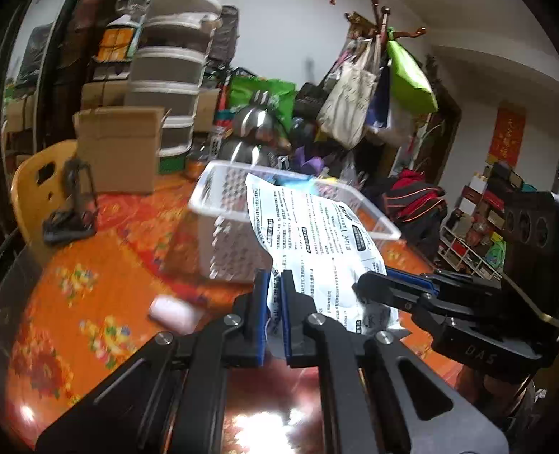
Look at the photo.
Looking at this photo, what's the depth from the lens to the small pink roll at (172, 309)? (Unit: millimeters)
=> 218
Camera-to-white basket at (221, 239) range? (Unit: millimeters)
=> 258
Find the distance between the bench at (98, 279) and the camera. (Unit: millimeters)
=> 233
